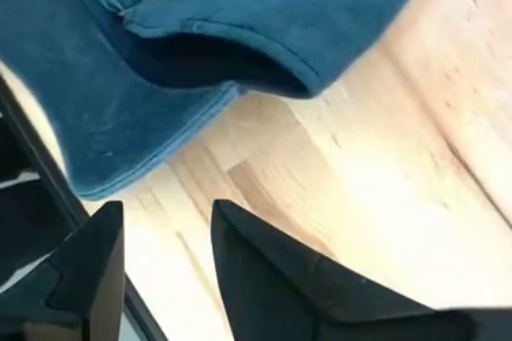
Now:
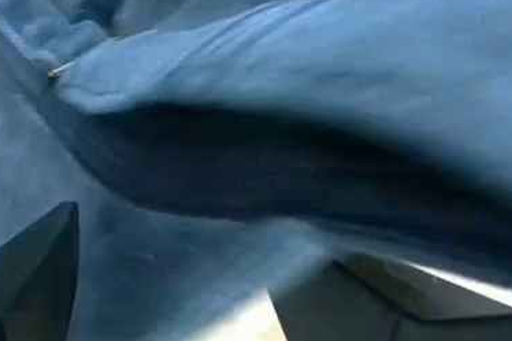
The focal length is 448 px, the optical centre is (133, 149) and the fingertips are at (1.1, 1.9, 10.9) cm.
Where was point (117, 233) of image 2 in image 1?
[150, 102]
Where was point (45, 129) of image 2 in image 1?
[108, 47]
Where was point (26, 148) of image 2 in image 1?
[94, 59]
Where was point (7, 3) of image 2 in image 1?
out of view
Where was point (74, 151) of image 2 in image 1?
[126, 60]
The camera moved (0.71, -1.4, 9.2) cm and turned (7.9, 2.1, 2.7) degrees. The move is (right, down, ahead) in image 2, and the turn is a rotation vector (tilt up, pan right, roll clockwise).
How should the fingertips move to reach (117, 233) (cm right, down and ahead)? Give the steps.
Same point in image 1: (150, 102)
Lens distortion: small
Corrected for the turn = (150, 102) rotated by (-7.9, -2.1, -2.7) degrees = (133, 164)
Parallax in y = 164 - 233 = -69 px
Pixels from centre = 164 - 149 = 15 px
Depth = (focal length * move down - pixels from centre * move ahead) / parallax = (448 * (-1.4) - 15 * 9.2) / (-69) = (-627.2 - 138) / (-69) = -765.2 / (-69) = 11.1 cm
Right of the camera = (x - centre x) * depth / focal length = (117 - 133) * 11.1 / 448 = -0.4 cm
Down from the camera = (y - centre y) * depth / focal length = (233 - 149) * 11.1 / 448 = 2.1 cm
Offset = (right, down, depth) - fingertips = (-0.4, 2.1, 11.1) - (1.1, 1.9, 10.9) = (-1.5, 0.2, 0.2) cm
Between the fingers? yes
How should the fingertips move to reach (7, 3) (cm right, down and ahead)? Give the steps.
Same point in image 1: out of view, so can't triangulate
Depth ~ 13.3 cm
Right of the camera = (x - centre x) * depth / focal length = (7 - 133) * 13.3 / 448 = -3.7 cm
Down from the camera = (y - centre y) * depth / focal length = (3 - 149) * 13.3 / 448 = -4.3 cm
Offset = (right, down, depth) - fingertips = (-3.7, -4.3, 13.3) - (1.1, 1.9, 10.9) = (-4.8, -6.2, 2.4) cm
Between the fingers? no
